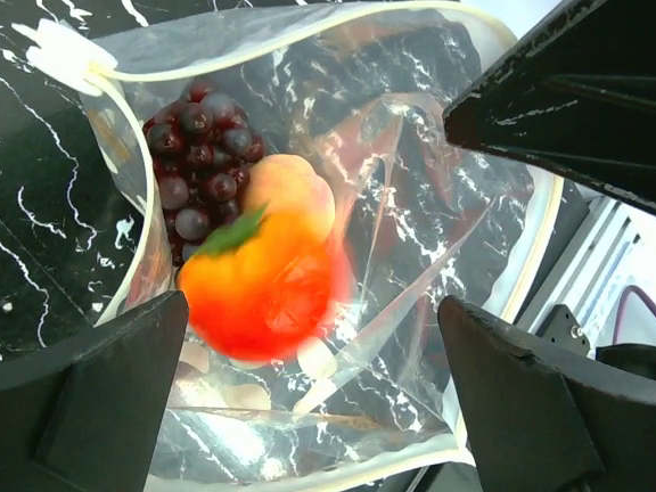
Input: hey which is further back, the point at <152, 350> or the blurred orange-red fruit at <260, 292>
Output: The blurred orange-red fruit at <260, 292>.
Input: Quick one: depth of the point at <600, 308>?
Output: 0.557 metres.
Input: Which is closer to where the photo was taken from, the point at <531, 478> or the point at <482, 124>?
Output: The point at <531, 478>.
Input: What is the range offset of the point at <647, 319> behind the point at <552, 5>?
Output: 0.091 metres.
Input: How far away does the point at <18, 232> sit from the point where this was shot?
Output: 0.268 metres.
